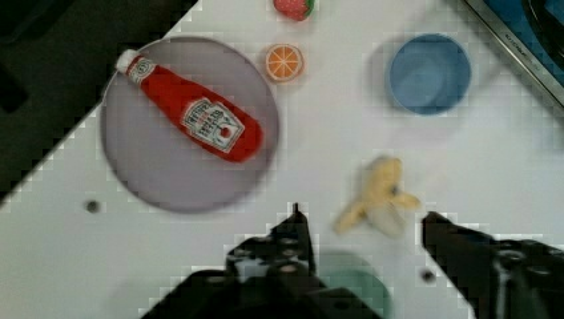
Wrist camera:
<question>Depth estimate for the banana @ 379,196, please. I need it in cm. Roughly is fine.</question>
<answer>The depth is 58 centimeters.</answer>
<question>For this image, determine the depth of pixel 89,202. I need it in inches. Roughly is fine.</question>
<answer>That's 23 inches.</answer>
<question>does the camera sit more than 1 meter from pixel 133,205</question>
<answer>no</answer>
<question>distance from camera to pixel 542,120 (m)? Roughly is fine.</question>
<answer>Close to 0.59 meters.</answer>
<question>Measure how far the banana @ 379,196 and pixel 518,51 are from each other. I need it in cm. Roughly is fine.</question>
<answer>Roughly 28 centimeters in a straight line.</answer>
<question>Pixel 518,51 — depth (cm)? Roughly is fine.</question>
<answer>Maybe 58 centimeters.</answer>
